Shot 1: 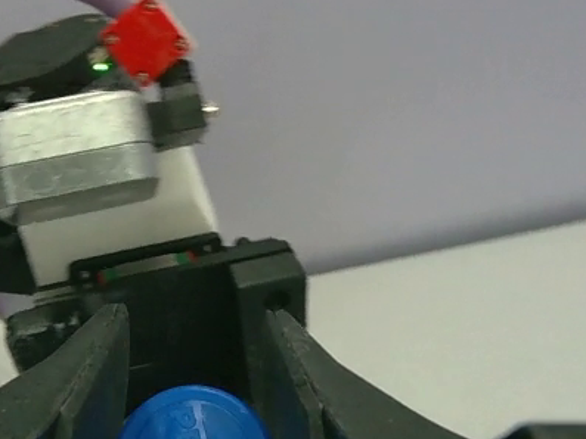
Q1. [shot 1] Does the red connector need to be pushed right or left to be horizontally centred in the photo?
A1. Right.

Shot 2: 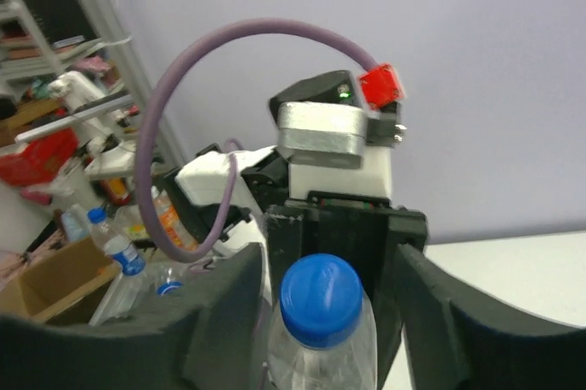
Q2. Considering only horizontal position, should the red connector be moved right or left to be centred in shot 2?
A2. Left.

